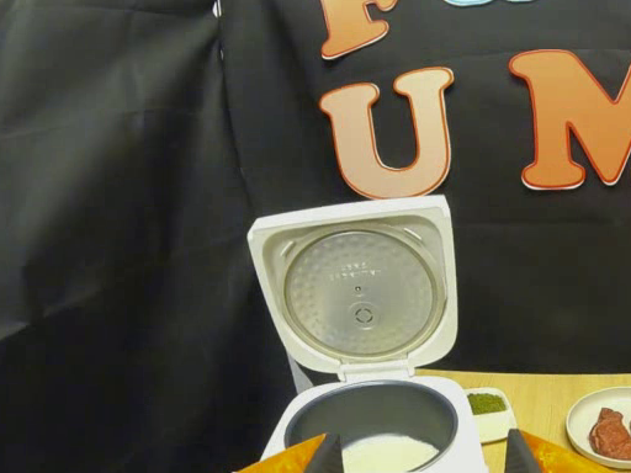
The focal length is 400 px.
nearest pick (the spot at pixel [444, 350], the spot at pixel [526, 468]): spot at pixel [526, 468]
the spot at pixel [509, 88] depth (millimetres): 617
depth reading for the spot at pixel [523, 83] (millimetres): 598
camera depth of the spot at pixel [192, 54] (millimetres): 955
